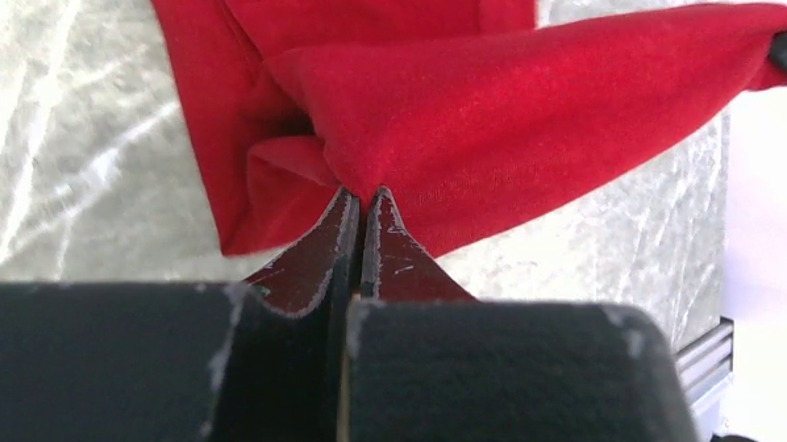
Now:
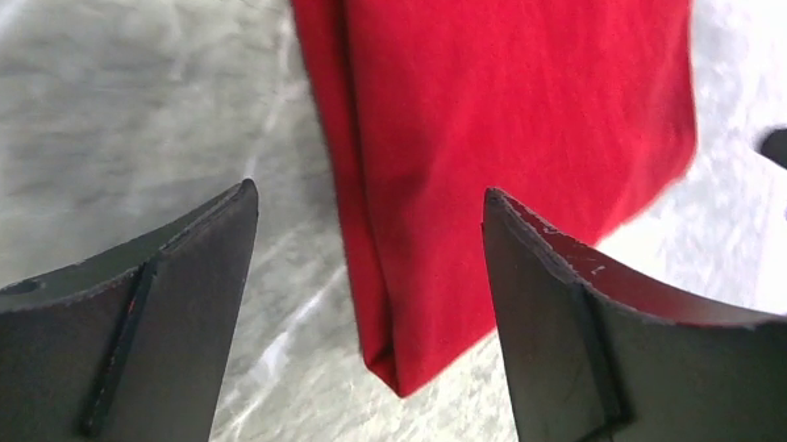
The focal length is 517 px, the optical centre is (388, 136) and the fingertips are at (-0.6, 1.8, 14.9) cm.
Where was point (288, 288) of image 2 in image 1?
[117, 109]
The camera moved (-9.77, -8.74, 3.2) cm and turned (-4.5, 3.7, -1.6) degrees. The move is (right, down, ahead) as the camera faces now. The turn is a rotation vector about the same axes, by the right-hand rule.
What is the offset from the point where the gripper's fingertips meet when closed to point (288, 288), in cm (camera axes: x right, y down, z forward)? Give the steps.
Same point in image 1: (117, 109)
Lens distortion: small
With the camera's turn undone = (117, 109) rotated by (4.5, -3.7, 1.6) degrees = (72, 58)
Shift in y = 58 - 288 = -230 px
Pixels from centre = 58 - 136 = -78 px
Depth = (focal length × move down - pixels from centre × move ahead) / shift = (517 × (-8.74) - (-78) × 3.2) / (-230) = (-4518.58 - (-249.6)) / (-230) = -4268.98 / (-230) = 18.6 cm
Right of the camera = (x - centre x) × depth / focal length = (288 - 388) × 18.6 / 517 = -3.6 cm
Down from the camera = (y - centre y) × depth / focal length = (288 - 136) × 18.6 / 517 = 5.5 cm
From the fingertips = (right, down, depth) - fingertips = (-3.6, 5.5, 18.6) - (-0.6, 1.8, 14.9) = (-3.0, 3.7, 3.7) cm
Would closing now pinch that exact spot? no
